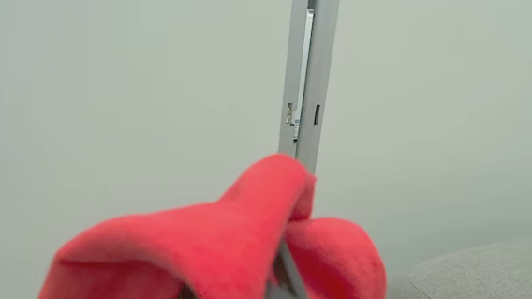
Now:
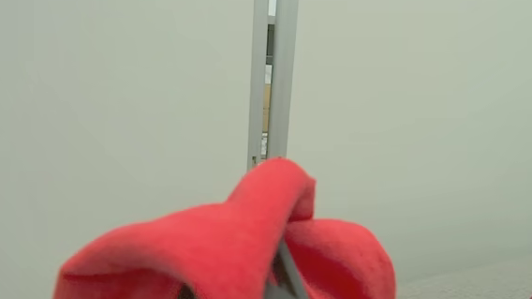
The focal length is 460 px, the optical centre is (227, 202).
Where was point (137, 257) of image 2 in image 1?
on the gripper
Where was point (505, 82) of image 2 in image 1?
out of view
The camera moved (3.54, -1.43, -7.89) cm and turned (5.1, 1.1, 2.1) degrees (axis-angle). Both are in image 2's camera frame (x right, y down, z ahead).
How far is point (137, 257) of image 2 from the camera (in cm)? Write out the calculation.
Same point in image 1: it moves with the camera, so can't triangulate
Depth by eye ≈ 8.6 cm
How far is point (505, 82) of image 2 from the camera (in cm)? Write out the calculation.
Same point in image 1: out of view, so can't triangulate
Depth by eye ≈ 111.2 cm
